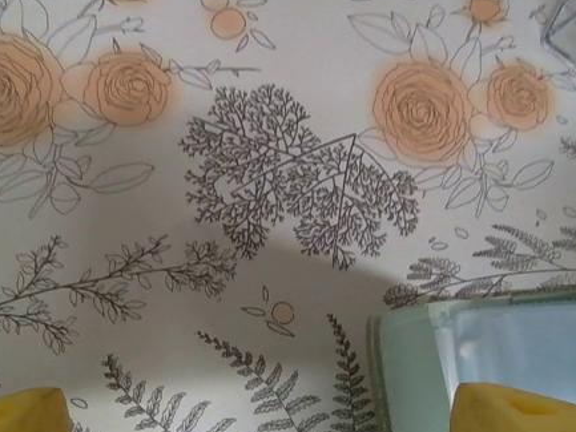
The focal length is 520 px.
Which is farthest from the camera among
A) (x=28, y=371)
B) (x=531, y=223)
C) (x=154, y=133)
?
(x=531, y=223)

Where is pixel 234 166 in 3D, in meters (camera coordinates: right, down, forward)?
(-0.018, -0.017, 0.174)

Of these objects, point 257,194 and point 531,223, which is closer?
point 257,194

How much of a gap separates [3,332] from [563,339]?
18.6 centimetres

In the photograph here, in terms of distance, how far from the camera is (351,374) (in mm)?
172

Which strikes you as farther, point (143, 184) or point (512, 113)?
point (512, 113)

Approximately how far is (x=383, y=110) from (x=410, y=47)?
0.095ft

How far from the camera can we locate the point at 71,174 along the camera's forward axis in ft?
0.526

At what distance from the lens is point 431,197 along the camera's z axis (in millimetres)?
190

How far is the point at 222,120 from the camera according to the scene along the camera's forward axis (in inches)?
6.92

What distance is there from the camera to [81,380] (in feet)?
0.496

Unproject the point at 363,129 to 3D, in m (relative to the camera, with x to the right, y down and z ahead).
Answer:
(0.027, -0.031, 0.188)

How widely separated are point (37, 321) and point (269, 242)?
0.249 ft

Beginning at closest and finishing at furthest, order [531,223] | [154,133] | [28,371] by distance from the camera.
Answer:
[28,371] < [154,133] < [531,223]

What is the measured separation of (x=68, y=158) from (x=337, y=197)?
9.0 centimetres

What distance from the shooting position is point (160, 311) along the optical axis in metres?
0.160

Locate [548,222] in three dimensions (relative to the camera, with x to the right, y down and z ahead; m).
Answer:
(0.098, 0.003, 0.201)

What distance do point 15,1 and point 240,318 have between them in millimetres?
128

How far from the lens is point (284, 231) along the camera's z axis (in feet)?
0.572

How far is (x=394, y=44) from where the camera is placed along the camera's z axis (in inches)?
7.76

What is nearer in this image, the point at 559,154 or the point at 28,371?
the point at 28,371

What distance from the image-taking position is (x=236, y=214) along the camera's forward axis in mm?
171

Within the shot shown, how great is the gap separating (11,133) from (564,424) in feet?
0.528
